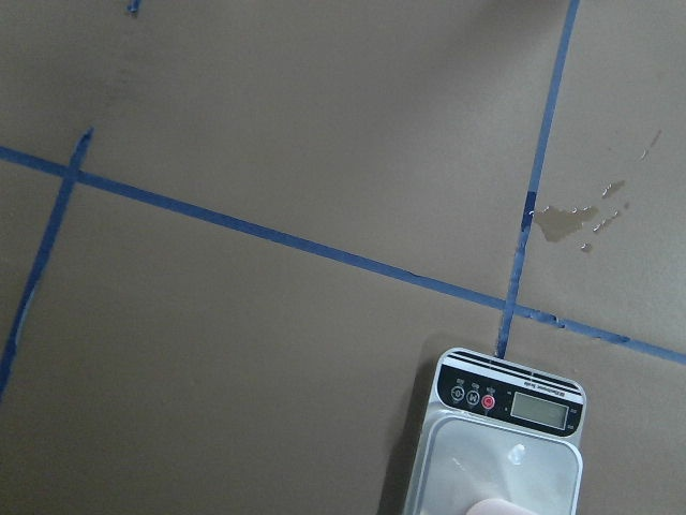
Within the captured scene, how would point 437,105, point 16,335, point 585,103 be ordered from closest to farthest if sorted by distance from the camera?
point 16,335
point 437,105
point 585,103

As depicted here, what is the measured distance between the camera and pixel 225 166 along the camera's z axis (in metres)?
0.435

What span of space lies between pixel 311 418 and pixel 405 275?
15.1 centimetres

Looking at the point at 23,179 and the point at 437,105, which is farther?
the point at 437,105

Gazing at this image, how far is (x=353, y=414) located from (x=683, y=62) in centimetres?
51.2

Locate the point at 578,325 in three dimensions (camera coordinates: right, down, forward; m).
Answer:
(0.228, 0.063, 0.484)

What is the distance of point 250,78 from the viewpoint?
0.446 m

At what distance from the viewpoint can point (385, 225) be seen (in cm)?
45.7

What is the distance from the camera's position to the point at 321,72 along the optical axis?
459mm

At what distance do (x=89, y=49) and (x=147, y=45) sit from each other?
47 millimetres

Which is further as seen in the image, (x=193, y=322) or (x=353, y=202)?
(x=353, y=202)

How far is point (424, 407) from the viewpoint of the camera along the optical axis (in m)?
0.448

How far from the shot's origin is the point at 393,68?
0.472m

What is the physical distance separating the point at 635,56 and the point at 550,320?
0.979 ft

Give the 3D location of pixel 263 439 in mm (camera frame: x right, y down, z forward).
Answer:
(-68, 150, 419)

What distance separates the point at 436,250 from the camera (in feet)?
1.522

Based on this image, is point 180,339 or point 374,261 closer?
point 180,339

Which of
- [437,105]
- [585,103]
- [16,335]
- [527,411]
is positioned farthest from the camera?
[585,103]

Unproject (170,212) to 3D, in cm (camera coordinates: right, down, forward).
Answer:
(-14.6, -4.0, 42.3)

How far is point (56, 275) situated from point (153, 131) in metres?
0.143

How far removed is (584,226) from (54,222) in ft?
1.587

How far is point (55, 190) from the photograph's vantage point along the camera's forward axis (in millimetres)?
407

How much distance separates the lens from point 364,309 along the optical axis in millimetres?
446
